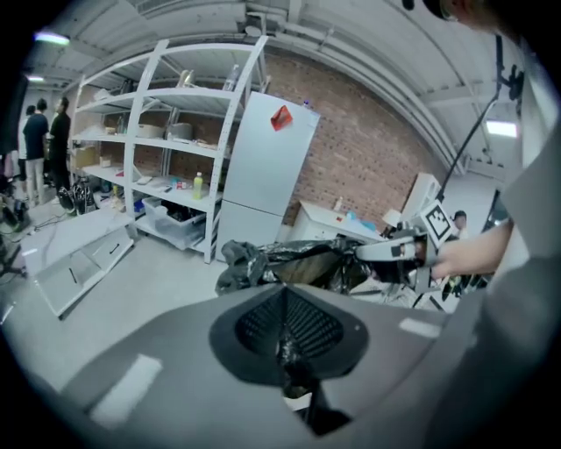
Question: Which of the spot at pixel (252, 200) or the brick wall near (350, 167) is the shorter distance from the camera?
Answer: spot at pixel (252, 200)

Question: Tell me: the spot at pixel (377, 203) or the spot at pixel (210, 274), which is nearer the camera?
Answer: spot at pixel (210, 274)

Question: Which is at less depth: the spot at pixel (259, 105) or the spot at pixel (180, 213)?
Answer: spot at pixel (259, 105)

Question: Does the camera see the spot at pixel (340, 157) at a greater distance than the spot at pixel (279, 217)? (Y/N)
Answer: Y

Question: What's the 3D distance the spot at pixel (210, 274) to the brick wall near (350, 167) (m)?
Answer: 2.07

